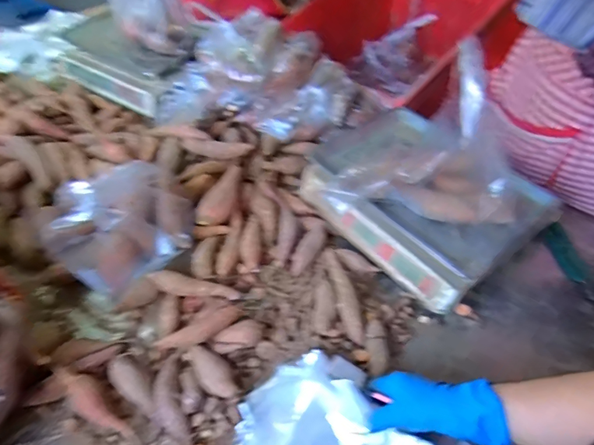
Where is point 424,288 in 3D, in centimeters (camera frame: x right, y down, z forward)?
(18.6, 9.6, 64.5)

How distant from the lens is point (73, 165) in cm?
78.8

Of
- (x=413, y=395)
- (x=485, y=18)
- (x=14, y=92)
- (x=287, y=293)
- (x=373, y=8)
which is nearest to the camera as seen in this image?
(x=413, y=395)

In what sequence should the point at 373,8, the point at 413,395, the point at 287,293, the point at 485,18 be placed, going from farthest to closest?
1. the point at 373,8
2. the point at 485,18
3. the point at 287,293
4. the point at 413,395

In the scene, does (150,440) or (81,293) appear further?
(81,293)

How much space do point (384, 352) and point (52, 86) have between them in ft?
3.334

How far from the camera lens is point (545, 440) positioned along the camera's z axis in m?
0.411

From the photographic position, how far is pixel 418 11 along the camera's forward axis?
1442 millimetres

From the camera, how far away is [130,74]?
3.218 ft

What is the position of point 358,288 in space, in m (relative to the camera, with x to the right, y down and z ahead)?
(0.092, 0.100, 0.666)

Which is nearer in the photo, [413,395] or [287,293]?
[413,395]

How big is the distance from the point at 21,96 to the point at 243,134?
0.526 meters

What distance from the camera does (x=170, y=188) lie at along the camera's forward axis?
0.729 meters

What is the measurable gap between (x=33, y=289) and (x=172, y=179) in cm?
27.3

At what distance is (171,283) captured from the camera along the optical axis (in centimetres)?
64.5

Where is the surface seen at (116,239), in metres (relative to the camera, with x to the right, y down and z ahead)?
(-0.276, 0.026, 0.677)

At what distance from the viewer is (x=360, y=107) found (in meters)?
0.963

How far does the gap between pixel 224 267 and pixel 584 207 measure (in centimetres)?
66.3

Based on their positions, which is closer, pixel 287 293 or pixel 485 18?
pixel 287 293

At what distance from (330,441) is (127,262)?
39.4 cm

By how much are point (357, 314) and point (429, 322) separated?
117mm

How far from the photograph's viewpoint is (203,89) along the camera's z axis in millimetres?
850

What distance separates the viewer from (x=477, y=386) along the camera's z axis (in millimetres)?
452
